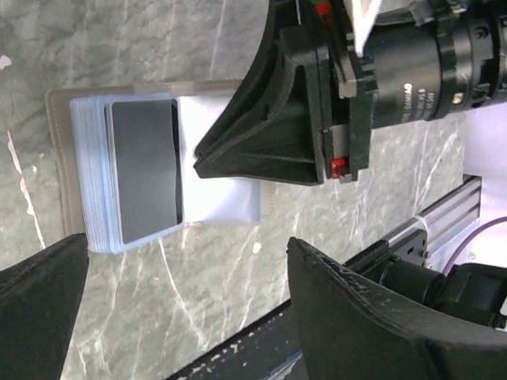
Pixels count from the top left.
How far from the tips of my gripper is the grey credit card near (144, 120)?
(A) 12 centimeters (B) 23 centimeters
A
